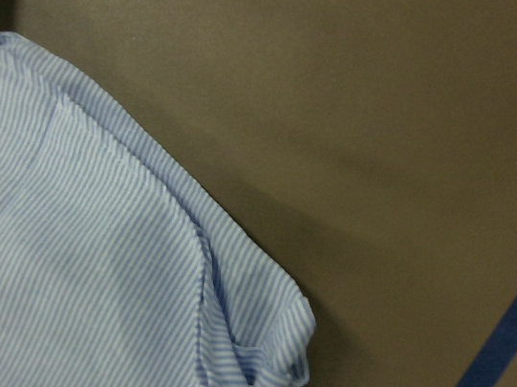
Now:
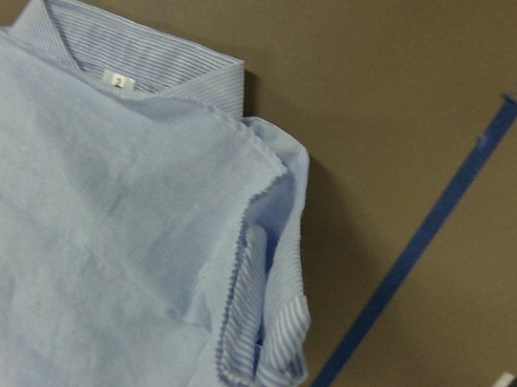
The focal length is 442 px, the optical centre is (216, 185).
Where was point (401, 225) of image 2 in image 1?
[470, 317]
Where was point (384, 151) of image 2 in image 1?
[436, 189]
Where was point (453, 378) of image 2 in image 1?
out of view
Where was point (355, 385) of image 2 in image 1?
out of view
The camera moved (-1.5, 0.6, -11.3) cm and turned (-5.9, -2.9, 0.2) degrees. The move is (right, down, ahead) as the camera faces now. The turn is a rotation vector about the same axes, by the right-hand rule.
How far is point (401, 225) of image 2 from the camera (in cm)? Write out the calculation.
In image 1: (470, 317)
Lens distortion: small
With the camera's turn undone = (470, 317) rotated by (5.9, 2.9, -0.2) degrees = (494, 271)
Parallax in x = 494 − 401 = 93 px
Pixels from centre = 494 − 216 = 278 px
Depth = (focal length × move right − pixels from centre × move ahead) ÷ parallax = (442 × (-1.5) − 278 × (-11.3)) ÷ 93 = (-663 − (-3141.4)) ÷ 93 = 2478.4 ÷ 93 = 26.6 cm
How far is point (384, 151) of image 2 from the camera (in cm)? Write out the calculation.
In image 1: (436, 189)
Lens distortion: small
With the camera's turn undone = (436, 189) rotated by (5.9, 2.9, -0.2) degrees = (466, 142)
Parallax in x = 466 − 384 = 82 px
Pixels from centre = 466 − 216 = 250 px
Depth = (focal length × move right − pixels from centre × move ahead) ÷ parallax = (442 × (-1.5) − 250 × (-11.3)) ÷ 82 = (-663 − (-2825)) ÷ 82 = 2162 ÷ 82 = 26.4 cm
